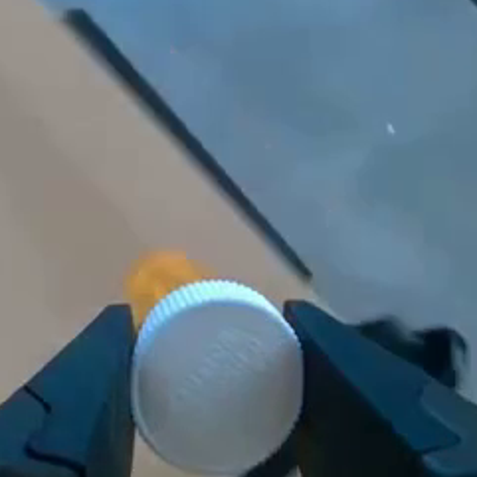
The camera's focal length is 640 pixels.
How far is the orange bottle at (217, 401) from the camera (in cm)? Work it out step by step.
Real size ~ 2.8 cm
Edges: (211, 278), (222, 476)
Apparent size = sqrt((222 - 211)**2 + (476 - 278)**2) = 198 px
Depth = focal length * real size / apparent size = 640 * 2.8 / 198 = 9.1 cm
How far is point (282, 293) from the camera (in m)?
0.235
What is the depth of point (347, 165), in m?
1.352
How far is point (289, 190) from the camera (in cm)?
131.0
